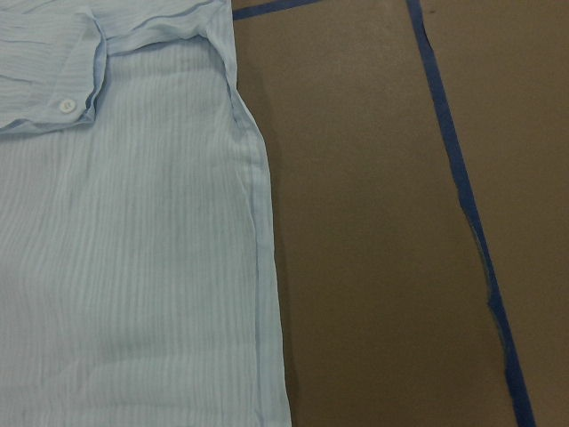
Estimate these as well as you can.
| point 186,58 camera range | 13.0 inches |
| extra depth of point 194,25 over point 489,231 | 2.4 inches |
| point 477,327 distance to camera | 9.8 inches |
| camera depth of point 16,70 | 13.6 inches |
| distance camera to point 311,181 | 11.4 inches |
| sensor-to-point 447,304 distance | 10.1 inches |
